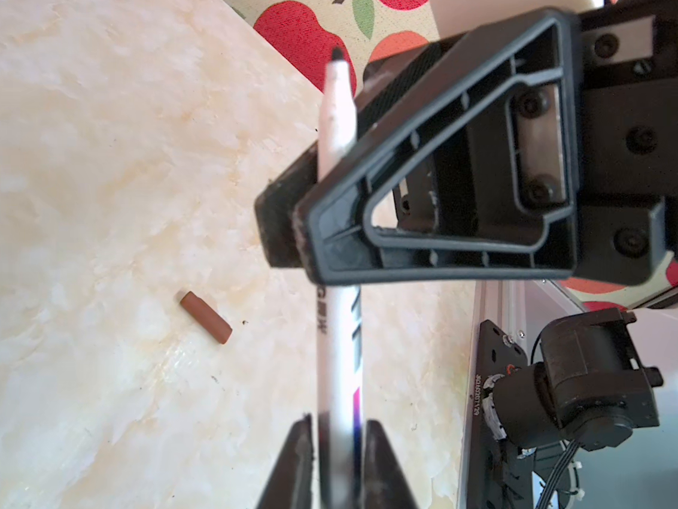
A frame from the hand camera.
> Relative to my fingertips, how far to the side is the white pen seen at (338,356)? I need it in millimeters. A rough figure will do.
Right: 1 millimeter.
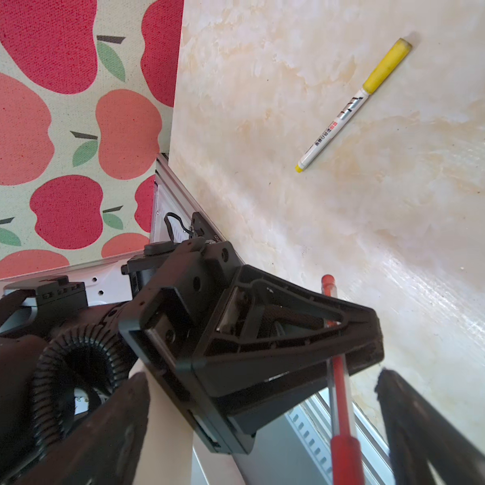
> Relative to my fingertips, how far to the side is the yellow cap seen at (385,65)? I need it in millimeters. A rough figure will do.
Right: 101 millimeters.
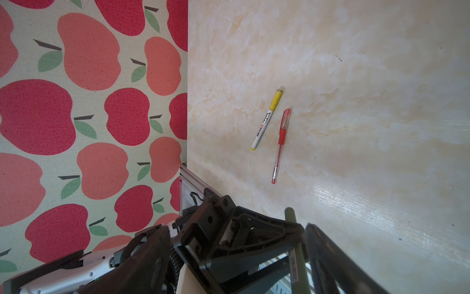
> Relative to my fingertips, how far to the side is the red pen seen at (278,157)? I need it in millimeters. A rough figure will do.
Right: 90 millimeters.
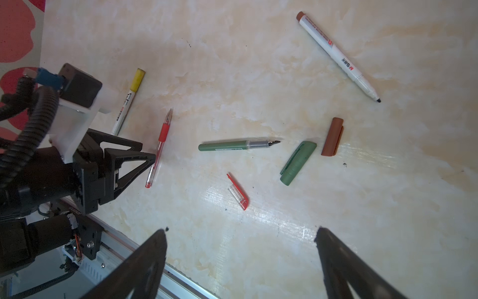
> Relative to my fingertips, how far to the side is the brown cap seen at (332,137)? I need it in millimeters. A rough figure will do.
Right: 104 millimeters.
